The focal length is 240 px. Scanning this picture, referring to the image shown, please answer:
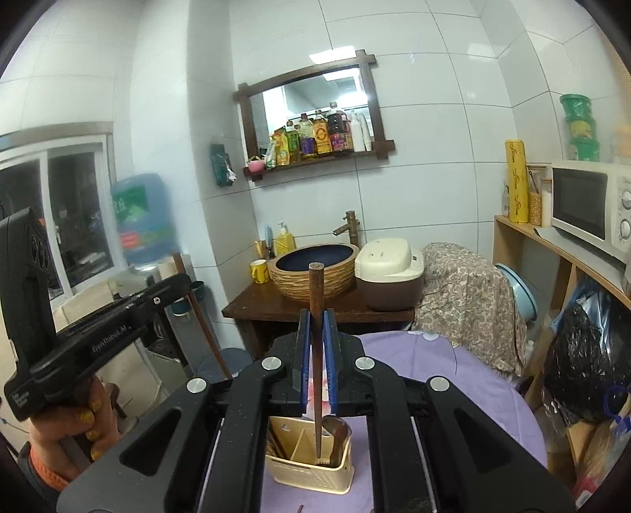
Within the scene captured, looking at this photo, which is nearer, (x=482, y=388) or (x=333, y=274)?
(x=482, y=388)

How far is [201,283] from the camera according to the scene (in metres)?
1.003

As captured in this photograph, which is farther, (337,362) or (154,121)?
(154,121)

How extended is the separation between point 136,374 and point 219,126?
1.348 meters

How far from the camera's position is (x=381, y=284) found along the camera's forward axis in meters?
0.721

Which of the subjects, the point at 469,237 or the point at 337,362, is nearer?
the point at 337,362

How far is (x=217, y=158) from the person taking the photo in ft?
3.190

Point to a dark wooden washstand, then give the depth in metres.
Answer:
[316, 312], 0.119 metres

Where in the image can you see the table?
(473, 395)

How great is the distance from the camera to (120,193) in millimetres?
732

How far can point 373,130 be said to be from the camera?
1.005m

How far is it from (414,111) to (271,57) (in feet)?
2.713

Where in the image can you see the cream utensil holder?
[312, 454]

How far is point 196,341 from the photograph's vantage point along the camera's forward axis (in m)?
1.006

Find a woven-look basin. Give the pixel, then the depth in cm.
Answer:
(293, 281), 88.1 cm

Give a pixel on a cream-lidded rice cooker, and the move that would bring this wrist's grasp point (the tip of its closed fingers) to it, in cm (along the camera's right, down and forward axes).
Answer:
(389, 272), offset (22.0, 1.9, 58.5)

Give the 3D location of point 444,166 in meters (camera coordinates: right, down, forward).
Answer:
(0.606, -0.416, 0.977)

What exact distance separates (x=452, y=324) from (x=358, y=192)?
73.8cm

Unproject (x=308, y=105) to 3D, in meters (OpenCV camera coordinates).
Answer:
(-0.039, -0.752, 1.058)

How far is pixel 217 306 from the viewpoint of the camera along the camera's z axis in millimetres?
1076

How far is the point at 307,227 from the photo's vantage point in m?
1.265

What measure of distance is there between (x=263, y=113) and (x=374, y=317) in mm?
1137
